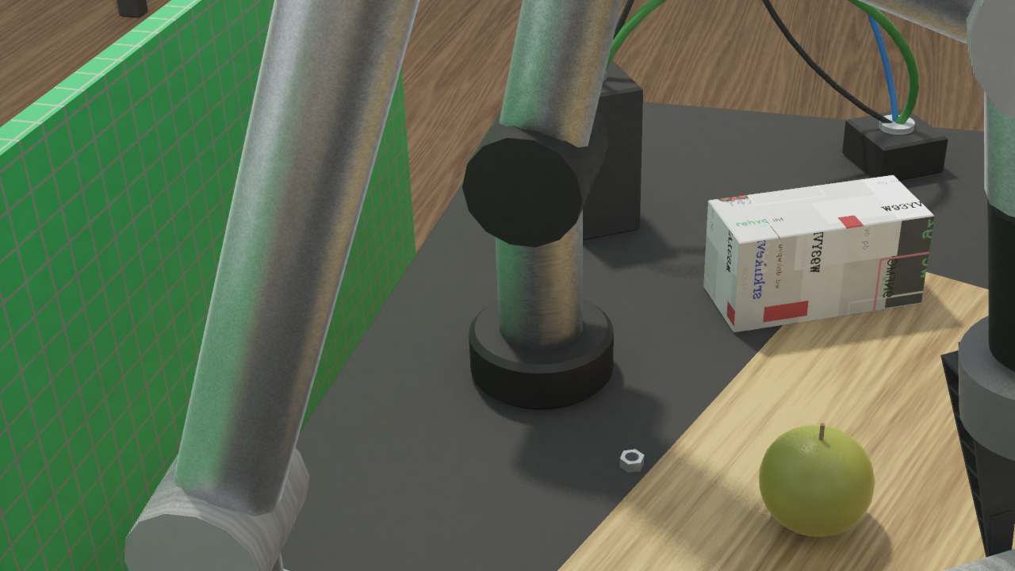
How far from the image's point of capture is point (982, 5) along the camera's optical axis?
41.6cm

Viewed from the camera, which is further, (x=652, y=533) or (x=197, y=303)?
(x=197, y=303)

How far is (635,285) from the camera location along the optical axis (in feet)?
3.246

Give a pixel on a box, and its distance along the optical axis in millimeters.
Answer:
(816, 252), 913 millimeters

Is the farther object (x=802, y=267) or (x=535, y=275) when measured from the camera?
(x=802, y=267)

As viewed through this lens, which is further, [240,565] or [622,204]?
[622,204]

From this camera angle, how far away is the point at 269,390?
56.4 centimetres

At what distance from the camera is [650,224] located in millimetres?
1064

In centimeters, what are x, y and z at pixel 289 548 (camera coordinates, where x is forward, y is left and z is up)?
(76.7, 12.2, -14.7)

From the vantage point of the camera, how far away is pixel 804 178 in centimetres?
112.2

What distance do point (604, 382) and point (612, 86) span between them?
23.8cm

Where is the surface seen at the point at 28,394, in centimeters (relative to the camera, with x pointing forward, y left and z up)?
(78.2, 27.3, -6.2)

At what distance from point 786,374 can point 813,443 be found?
154 millimetres

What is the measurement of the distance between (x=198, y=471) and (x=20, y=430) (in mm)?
232

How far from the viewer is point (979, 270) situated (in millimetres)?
993

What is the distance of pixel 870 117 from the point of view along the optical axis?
1.137 meters

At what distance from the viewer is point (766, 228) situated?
0.910 metres

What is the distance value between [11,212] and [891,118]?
70.2cm
